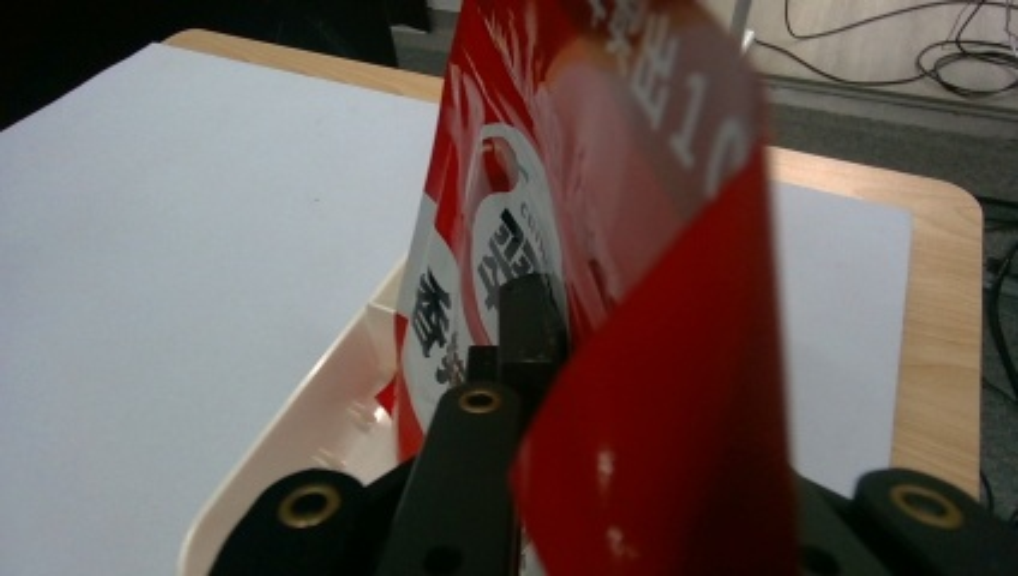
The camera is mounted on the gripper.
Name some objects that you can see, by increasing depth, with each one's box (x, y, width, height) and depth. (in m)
- white plastic tray: [178, 264, 225, 312], 0.240 m
- white paper sheet: [0, 46, 910, 530], 0.362 m
- black cable: [984, 216, 34, 17], 1.046 m
- black cable: [754, 0, 264, 98], 1.377 m

